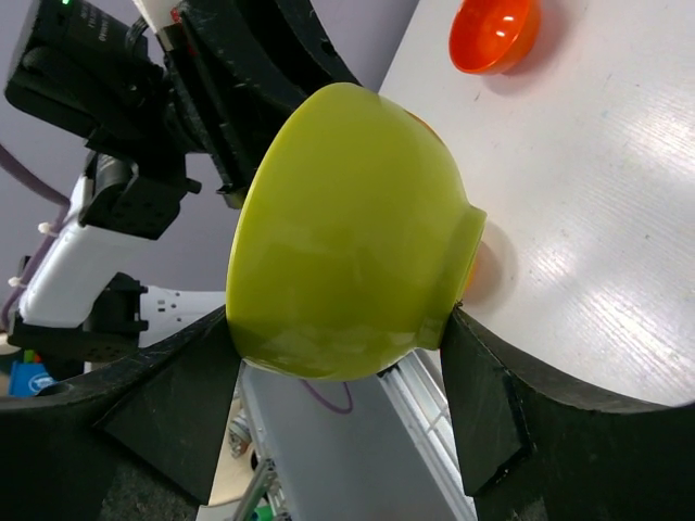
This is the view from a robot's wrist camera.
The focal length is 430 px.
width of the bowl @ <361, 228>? 68 mm
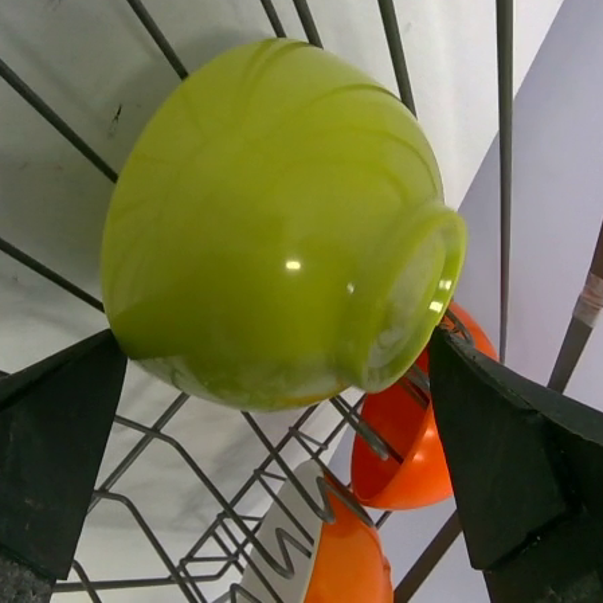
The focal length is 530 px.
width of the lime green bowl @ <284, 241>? 90 mm
